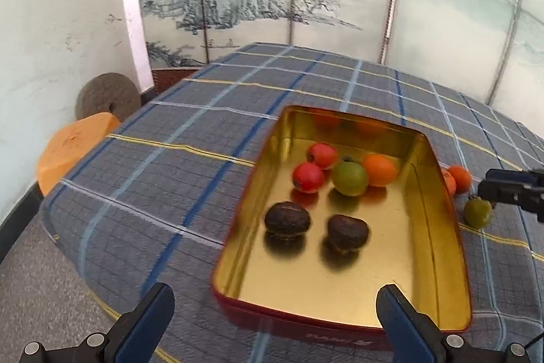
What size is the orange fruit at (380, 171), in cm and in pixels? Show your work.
Actual size ≈ 3.5 cm
Edge pixels: (375, 153), (385, 186)
Apparent size = √((385 − 375)² + (186 − 153)²) = 34 px
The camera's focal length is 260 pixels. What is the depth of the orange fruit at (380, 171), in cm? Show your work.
Distance from the camera = focal length × actual size ÷ apparent size = 260 × 3.5 ÷ 34 = 26.8 cm
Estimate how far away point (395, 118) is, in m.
0.378
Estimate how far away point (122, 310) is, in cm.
18.0
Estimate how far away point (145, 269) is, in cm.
20.0
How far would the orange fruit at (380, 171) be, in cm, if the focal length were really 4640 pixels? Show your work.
Distance from the camera = focal length × actual size ÷ apparent size = 4640 × 3.5 ÷ 34 = 477.6 cm
